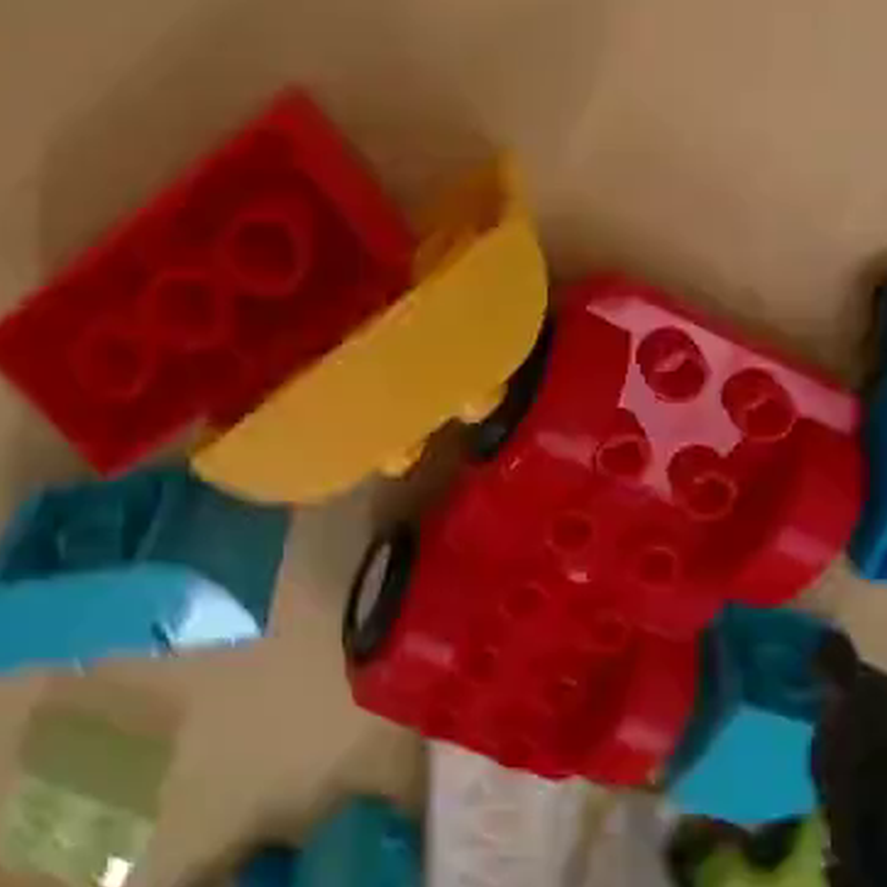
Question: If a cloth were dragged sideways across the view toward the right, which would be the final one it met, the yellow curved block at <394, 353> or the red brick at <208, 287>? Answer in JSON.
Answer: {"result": "the yellow curved block"}

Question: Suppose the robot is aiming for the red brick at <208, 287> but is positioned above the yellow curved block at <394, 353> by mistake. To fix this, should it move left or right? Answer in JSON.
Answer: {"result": "left"}

